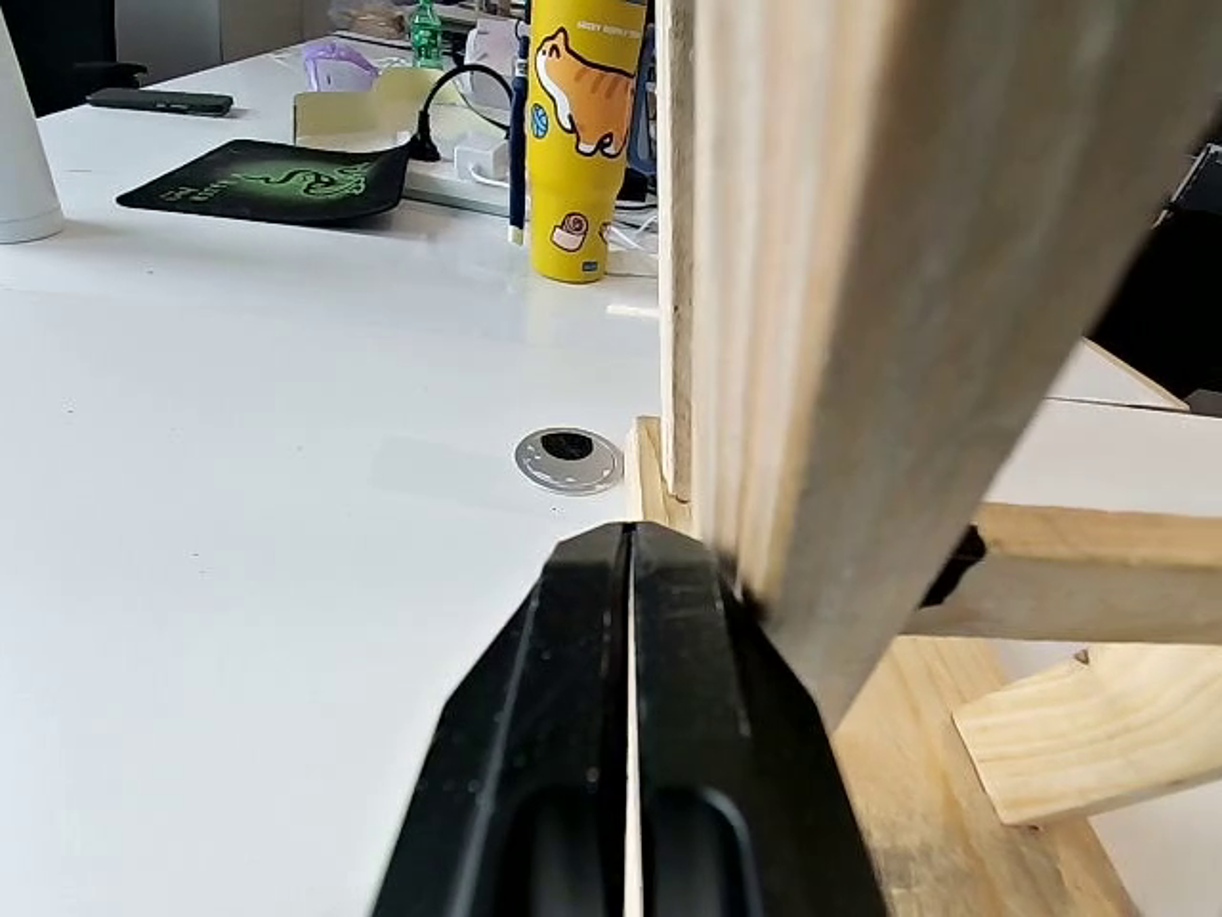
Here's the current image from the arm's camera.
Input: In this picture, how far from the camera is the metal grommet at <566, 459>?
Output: roughly 30.6 cm
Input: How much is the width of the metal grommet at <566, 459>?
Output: roughly 5.6 cm
